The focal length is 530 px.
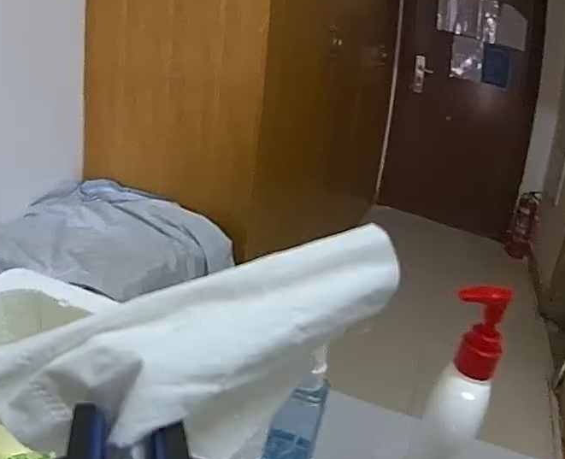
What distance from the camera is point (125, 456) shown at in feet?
0.34

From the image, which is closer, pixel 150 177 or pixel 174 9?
pixel 174 9

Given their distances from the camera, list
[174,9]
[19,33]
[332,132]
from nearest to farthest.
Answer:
1. [19,33]
2. [174,9]
3. [332,132]

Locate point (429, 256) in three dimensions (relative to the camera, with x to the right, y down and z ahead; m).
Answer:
(0.896, 0.143, 3.078)

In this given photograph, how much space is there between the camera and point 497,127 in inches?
135.28

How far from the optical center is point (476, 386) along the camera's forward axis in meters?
0.29

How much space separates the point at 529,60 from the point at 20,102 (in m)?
3.25

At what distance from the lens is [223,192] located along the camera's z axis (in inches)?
57.59

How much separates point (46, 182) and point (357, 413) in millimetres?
1285

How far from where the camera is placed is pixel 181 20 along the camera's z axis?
1.35 m

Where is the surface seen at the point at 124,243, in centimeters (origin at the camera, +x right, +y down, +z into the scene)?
(-39.8, 3.3, 128.1)

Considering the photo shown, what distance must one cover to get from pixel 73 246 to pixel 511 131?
3.15 m

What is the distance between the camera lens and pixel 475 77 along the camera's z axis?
3.40 meters

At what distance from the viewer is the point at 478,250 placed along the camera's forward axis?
3.35 metres

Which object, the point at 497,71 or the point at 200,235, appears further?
the point at 497,71

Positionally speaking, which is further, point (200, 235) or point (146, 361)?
point (200, 235)

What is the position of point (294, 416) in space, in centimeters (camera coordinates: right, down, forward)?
(1.3, 13.1, 35.9)

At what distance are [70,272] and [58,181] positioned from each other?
0.49 metres

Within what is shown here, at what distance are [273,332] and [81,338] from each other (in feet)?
0.15

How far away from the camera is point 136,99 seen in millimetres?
1467

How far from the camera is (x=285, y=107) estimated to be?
5.053 feet

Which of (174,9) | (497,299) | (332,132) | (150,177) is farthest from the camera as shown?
(332,132)

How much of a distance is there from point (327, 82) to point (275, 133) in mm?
552
